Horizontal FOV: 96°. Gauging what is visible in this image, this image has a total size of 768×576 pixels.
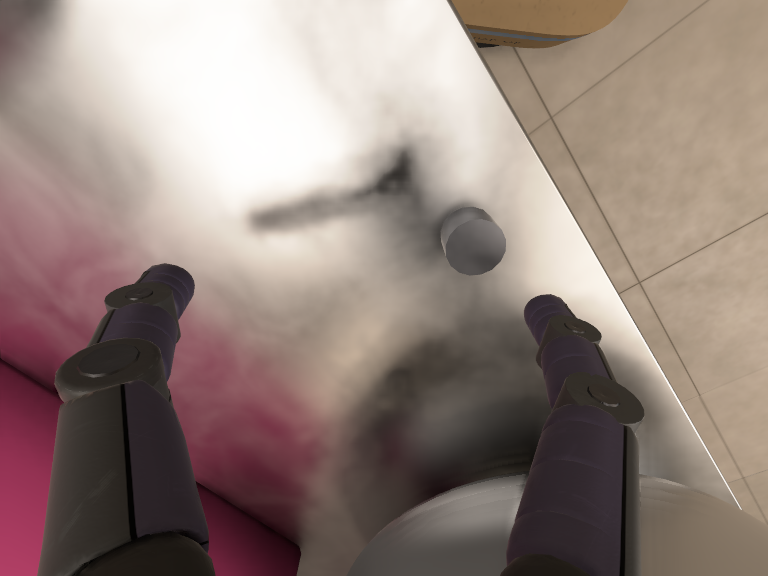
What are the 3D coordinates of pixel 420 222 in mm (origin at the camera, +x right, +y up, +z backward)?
(17, 31, -167)

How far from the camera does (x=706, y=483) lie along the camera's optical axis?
0.247 m

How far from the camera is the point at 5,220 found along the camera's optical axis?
17.4 cm

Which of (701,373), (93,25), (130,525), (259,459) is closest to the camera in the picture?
(130,525)

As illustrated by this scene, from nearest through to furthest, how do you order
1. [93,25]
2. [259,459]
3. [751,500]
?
[93,25] → [259,459] → [751,500]

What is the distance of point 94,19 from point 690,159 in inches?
49.11

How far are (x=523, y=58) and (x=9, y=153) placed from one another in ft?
3.219

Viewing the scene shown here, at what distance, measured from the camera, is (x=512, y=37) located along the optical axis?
0.716 metres

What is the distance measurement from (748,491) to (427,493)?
218.4cm

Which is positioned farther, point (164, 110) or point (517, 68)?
point (517, 68)

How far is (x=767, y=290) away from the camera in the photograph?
3.607 feet

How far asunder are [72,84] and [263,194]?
0.086 metres

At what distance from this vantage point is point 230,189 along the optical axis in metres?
0.163

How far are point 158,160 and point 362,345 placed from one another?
0.443ft

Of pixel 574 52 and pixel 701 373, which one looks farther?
pixel 701 373

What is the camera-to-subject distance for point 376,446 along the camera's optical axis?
242 mm

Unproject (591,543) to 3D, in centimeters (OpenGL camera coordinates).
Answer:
(3.2, -3.9, -5.4)

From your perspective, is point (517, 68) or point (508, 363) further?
point (517, 68)

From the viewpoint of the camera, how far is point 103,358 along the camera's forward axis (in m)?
0.078

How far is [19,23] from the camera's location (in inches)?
5.34

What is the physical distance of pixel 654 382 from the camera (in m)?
0.207

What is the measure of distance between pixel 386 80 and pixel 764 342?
1690mm

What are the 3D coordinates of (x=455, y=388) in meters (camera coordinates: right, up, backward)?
(0.044, -0.062, -0.215)
